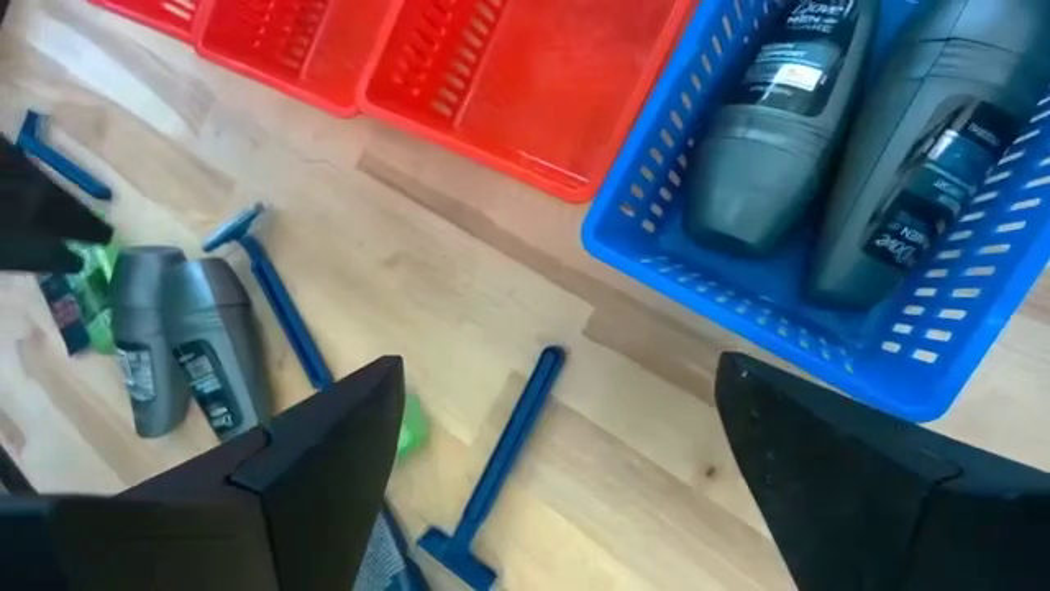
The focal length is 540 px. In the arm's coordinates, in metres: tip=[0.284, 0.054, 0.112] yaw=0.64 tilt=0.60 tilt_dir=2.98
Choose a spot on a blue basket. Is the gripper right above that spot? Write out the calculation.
Blue basket: pixel (788, 281)
Where the gripper would land: (676, 354)
Error right in the image ≈ 0.043 m
Error up in the image ≈ 0.029 m
Image right, in the arm's axes = (cos(yaw), sin(yaw)) = (cos(0.64), sin(0.64)) = (0.802, 0.597)
Image up, in the arm's axes = (-sin(yaw), cos(yaw)) = (-0.597, 0.802)
Move = error right × image right + error up × image up = 0.043 × (0.802, 0.597) + 0.029 × (-0.597, 0.802) = (0.017, 0.049) m
Goal = tip + move = (0.284, 0.054) + (0.017, 0.049) = (0.301, 0.103) m
Distance to move = √(0.017² + 0.049²) = 0.052 m
Lined up (within 0.02 m)? 0.052 ≥ 0.02, so no
